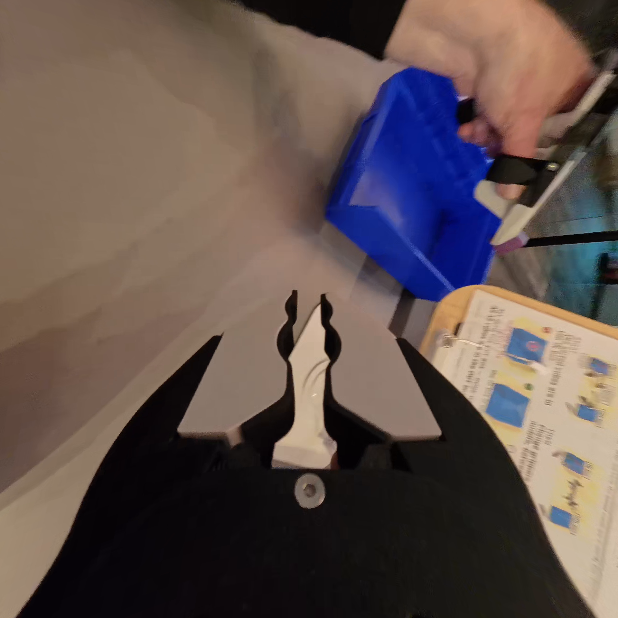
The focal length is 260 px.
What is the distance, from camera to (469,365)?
24.5 cm

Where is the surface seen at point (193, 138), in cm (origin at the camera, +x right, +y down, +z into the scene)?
(-11.5, -17.0, 25.8)

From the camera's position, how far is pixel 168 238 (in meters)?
0.255

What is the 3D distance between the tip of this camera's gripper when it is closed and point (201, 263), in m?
0.178

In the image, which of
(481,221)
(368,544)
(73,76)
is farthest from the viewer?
(481,221)

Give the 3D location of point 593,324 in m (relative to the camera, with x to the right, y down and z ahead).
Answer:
(0.265, 0.015, 0.241)

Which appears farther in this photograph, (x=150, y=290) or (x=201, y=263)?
(x=201, y=263)

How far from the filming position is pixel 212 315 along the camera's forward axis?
28.7 centimetres

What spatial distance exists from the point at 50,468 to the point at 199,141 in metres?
0.327

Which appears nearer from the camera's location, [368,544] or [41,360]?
[368,544]

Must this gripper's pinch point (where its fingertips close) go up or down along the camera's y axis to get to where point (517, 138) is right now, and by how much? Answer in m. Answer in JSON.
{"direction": "up", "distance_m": 0.140}

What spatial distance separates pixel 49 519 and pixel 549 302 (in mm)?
5076

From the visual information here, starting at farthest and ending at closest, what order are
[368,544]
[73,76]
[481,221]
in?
[481,221] → [73,76] → [368,544]

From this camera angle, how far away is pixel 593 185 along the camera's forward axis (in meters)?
4.131

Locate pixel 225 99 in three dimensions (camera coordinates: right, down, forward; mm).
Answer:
(-88, -219, 271)

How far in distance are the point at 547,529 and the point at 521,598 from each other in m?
0.270

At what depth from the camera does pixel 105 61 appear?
8.48 inches

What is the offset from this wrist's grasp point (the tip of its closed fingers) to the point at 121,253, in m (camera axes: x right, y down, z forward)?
(-0.171, -0.043, 0.091)

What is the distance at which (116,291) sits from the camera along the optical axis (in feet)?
0.775

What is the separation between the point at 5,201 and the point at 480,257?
58.7cm

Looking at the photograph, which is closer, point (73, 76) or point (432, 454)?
point (432, 454)

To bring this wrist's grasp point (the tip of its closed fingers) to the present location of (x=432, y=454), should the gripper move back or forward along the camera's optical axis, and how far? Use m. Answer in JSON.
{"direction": "back", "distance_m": 0.085}

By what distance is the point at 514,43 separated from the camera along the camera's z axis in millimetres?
192

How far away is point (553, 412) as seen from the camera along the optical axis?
0.228 metres

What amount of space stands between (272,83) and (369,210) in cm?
18.7

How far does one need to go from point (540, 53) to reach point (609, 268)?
24.069ft

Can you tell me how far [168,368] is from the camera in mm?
267
